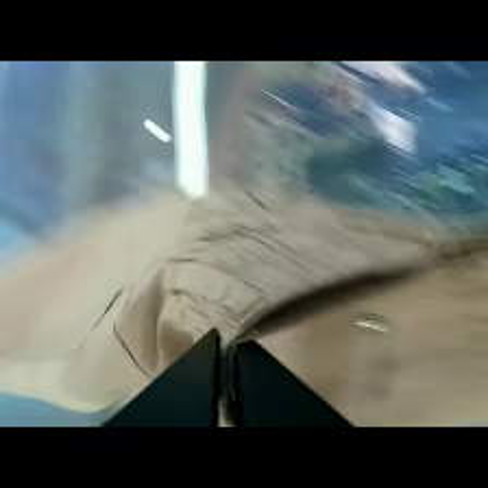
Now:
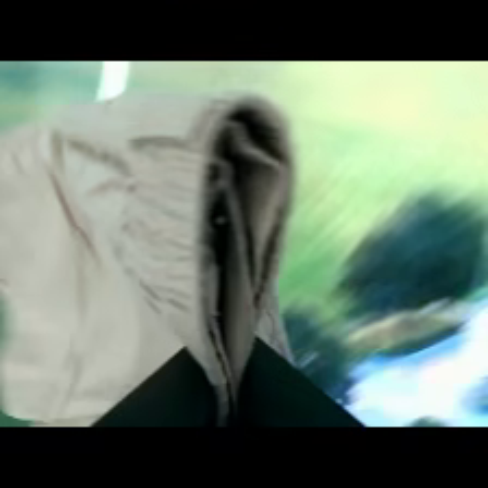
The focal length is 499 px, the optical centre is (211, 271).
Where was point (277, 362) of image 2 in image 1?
on the gripper
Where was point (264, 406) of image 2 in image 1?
on the gripper
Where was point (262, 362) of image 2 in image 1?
on the gripper
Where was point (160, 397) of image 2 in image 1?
on the gripper
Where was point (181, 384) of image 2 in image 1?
on the gripper
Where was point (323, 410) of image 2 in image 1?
on the gripper
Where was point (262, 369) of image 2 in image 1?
on the gripper
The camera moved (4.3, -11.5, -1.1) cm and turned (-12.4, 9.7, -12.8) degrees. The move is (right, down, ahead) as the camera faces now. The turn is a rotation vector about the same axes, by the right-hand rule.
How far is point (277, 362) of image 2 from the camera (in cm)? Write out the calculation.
Same point in image 1: it moves with the camera, so can't triangulate
Depth ≈ 13.5 cm
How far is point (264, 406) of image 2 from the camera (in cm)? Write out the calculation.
Same point in image 1: it moves with the camera, so can't triangulate
Depth ≈ 10.9 cm
